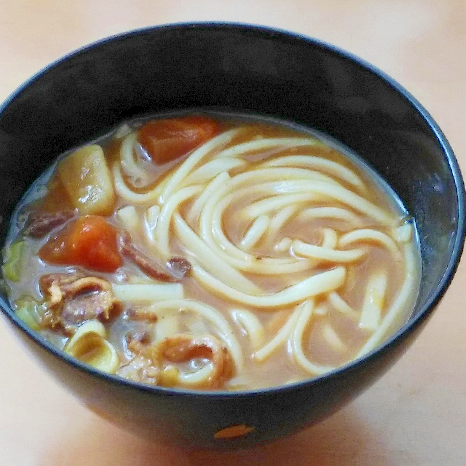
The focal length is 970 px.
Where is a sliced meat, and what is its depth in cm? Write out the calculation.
Location: (180, 355)
Endpoints: (130, 361), (232, 359)
Size in the image = sqrt((232 - 130)^2 + (361 - 359)^2) = 102 px
True size: about 3.0 cm
Distance = focal length * true size / size in the image = 970 * 3.0 / 102 = 28.5 cm
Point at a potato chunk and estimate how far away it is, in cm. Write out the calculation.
Location: (88, 181)
Endpoints: (77, 150), (100, 214)
Size in the image = sqrt((100 - 77)^2 + (214 - 150)^2) = 68 px
True size: about 2.3 cm
Distance = focal length * true size / size in the image = 970 * 2.3 / 68 = 32.8 cm
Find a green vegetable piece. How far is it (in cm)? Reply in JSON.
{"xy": [28, 314], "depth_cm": 28.9}
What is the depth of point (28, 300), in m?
0.294
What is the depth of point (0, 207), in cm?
30.8
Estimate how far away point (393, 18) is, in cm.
43.0
